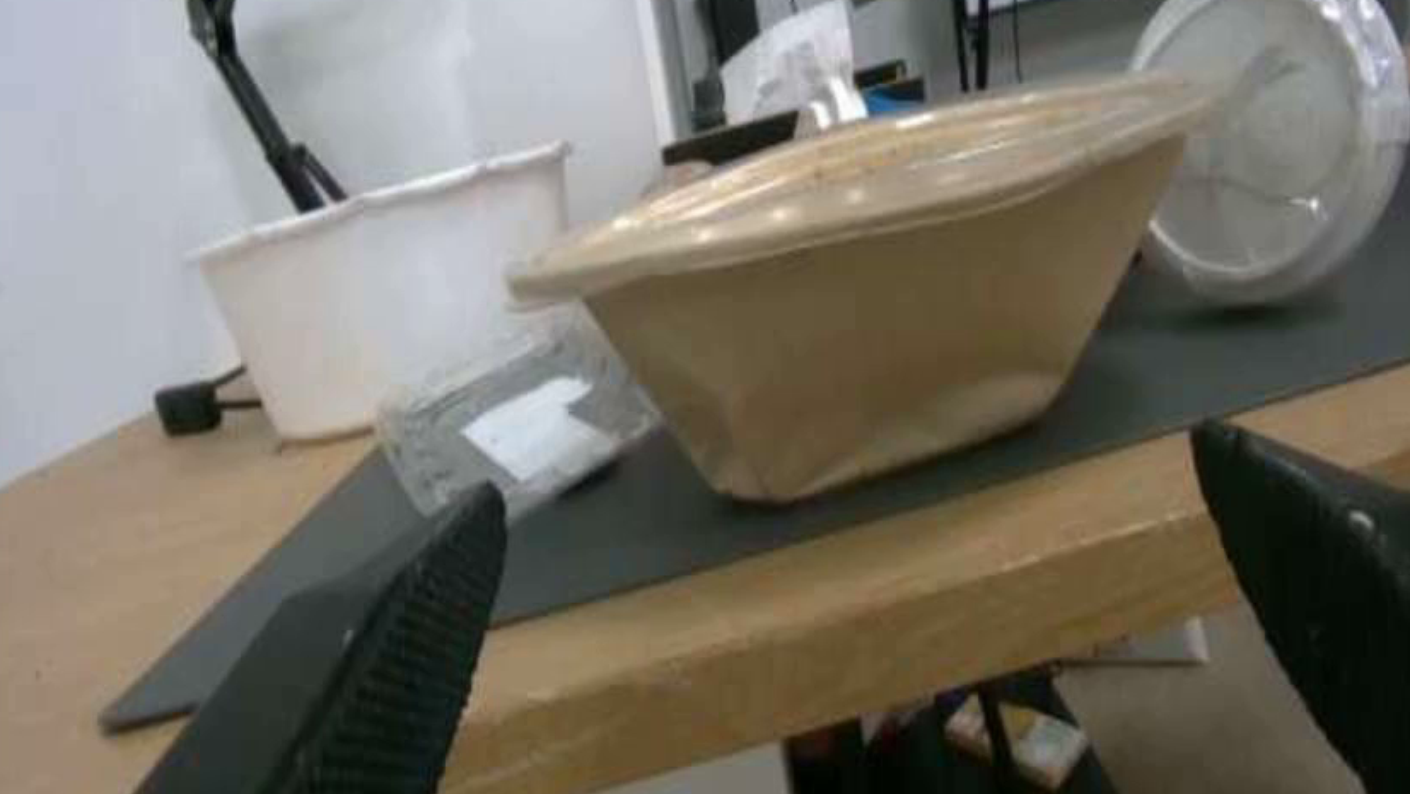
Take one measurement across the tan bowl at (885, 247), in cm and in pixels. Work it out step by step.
Real size ≈ 11.5 cm
Edges: (845, 125), (953, 449)
Size in the image = √((953 - 845)² + (449 - 125)²) = 342 px
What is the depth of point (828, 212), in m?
0.174
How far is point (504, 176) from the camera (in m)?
0.445
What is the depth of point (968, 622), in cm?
18.7
